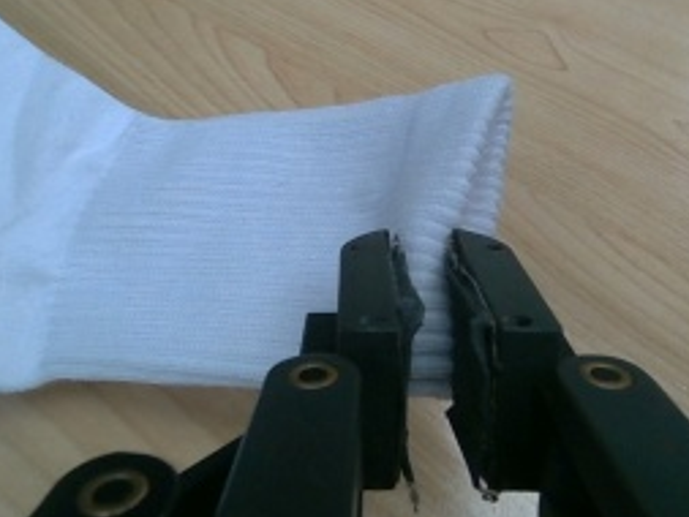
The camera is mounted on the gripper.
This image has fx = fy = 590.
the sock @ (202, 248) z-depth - 13 cm
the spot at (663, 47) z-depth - 19 cm
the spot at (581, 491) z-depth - 6 cm
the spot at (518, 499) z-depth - 13 cm
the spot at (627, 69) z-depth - 18 cm
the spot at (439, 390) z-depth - 9 cm
